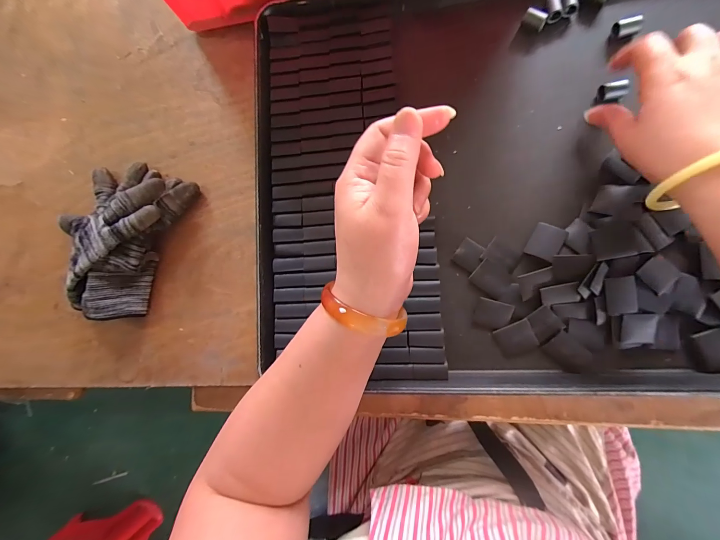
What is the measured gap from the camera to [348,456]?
14.97 inches

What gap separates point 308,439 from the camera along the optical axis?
0.230 meters

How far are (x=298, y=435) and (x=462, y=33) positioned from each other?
39.1 cm

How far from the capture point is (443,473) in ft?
1.135

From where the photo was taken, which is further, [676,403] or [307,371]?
[676,403]

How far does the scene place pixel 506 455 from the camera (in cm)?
33.5

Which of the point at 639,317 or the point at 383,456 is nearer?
the point at 639,317

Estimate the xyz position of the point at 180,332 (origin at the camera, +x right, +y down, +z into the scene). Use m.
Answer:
(-0.195, 0.068, 0.340)

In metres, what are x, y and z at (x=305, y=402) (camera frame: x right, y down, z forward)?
(-0.038, 0.092, 0.218)

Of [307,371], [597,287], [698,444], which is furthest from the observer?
[698,444]

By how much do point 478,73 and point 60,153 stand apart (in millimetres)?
493

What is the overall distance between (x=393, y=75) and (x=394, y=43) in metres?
0.032

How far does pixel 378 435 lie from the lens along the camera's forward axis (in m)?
0.386

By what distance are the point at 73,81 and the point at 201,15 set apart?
0.632 feet

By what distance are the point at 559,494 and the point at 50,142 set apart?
71.8 cm

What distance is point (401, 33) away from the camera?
310 mm

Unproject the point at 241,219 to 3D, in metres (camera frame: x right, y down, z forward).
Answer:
(-0.128, -0.054, 0.338)

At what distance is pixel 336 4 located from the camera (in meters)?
0.323

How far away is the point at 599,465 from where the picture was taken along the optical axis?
0.356 meters

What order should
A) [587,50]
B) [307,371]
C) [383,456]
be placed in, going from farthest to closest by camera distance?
[383,456] > [587,50] > [307,371]

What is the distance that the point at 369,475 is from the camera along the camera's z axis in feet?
1.205

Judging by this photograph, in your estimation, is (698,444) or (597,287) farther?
(698,444)

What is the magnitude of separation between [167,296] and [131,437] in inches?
56.79
